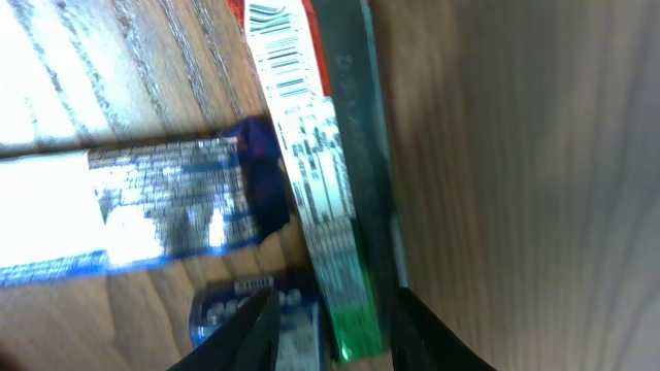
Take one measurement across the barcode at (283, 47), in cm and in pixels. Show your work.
Real size ≈ 1.1 cm
Edges: (256, 54), (300, 43)
Size in pixels = √((300 − 256)² + (54 − 43)²) = 45 px
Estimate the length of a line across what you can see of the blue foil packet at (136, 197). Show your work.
Real size ≈ 3.1 cm
Edges: (128, 148), (147, 265)
Size in pixels = √((147 − 128)² + (265 − 148)²) = 119 px
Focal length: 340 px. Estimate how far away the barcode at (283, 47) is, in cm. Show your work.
Distance = focal length × real size ÷ size in pixels = 340 × 1.1 ÷ 45 = 8.3 cm
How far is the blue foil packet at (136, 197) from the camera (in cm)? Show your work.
Distance = focal length × real size ÷ size in pixels = 340 × 3.1 ÷ 119 = 8.9 cm
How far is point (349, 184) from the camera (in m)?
0.096
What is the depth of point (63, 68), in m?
0.086
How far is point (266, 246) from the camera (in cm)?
11.8
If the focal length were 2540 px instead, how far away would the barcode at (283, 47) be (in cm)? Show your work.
Distance = focal length × real size ÷ size in pixels = 2540 × 1.1 ÷ 45 = 62.1 cm
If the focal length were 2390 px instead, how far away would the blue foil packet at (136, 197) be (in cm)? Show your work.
Distance = focal length × real size ÷ size in pixels = 2390 × 3.1 ÷ 119 = 62.3 cm
